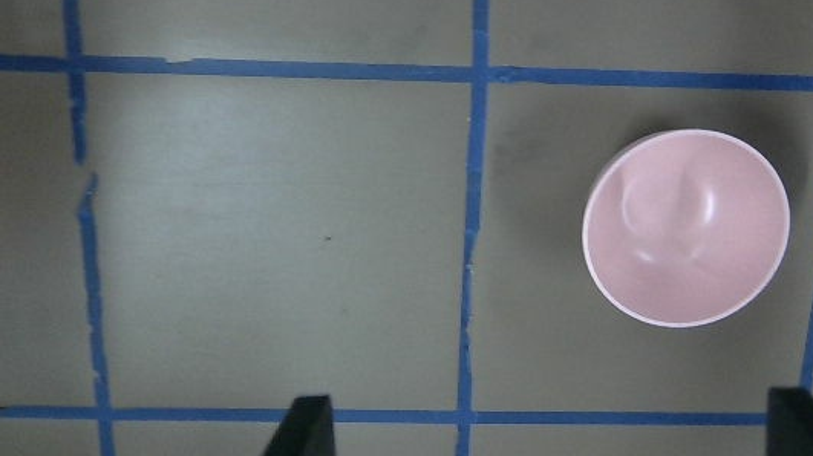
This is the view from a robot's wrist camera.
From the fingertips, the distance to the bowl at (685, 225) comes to 13 inches.
